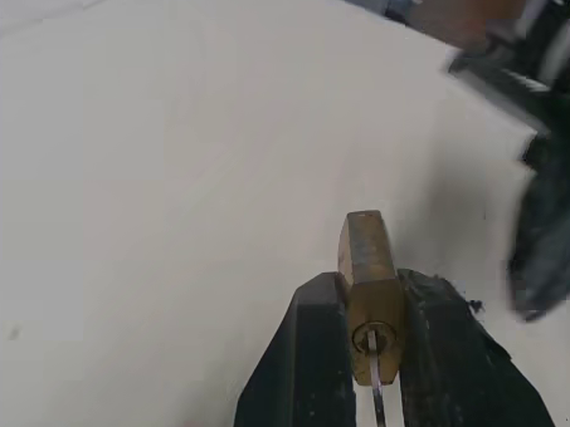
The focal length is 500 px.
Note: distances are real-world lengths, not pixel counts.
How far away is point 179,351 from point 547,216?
0.449 ft

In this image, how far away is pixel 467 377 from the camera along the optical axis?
63 millimetres

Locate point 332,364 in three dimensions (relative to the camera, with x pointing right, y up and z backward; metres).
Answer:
(0.007, -0.021, -0.067)

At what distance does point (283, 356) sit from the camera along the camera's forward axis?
0.232 feet

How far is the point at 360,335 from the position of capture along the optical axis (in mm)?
89

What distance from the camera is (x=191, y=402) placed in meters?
0.175

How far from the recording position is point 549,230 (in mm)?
117

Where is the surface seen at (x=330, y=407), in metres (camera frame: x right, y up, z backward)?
(0.006, -0.025, -0.061)

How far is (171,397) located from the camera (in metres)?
0.175

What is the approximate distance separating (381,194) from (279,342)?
232 millimetres

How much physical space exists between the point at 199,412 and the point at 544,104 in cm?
15.6

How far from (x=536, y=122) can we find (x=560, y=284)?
0.067 metres

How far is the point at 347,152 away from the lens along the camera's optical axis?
32.4cm

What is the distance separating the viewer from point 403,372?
0.086m

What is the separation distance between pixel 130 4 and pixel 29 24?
93 millimetres

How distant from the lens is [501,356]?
67mm

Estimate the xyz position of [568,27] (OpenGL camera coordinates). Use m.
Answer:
(0.088, 0.058, -0.149)

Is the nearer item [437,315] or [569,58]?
[437,315]
